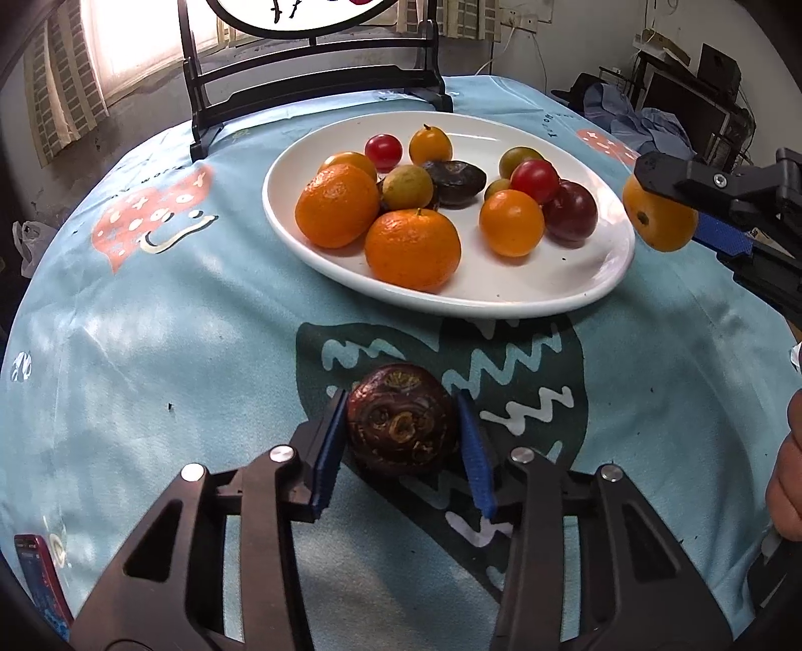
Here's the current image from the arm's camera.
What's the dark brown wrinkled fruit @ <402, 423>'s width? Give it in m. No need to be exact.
Best guess: 0.04 metres.
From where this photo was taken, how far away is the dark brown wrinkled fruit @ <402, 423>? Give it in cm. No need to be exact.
10 centimetres.
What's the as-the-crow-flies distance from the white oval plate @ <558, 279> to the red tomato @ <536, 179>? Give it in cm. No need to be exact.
Somewhere around 6 centimetres.
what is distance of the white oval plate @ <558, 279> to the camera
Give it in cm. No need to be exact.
16 centimetres from the camera.
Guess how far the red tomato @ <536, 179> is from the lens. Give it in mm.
About 157 millimetres.
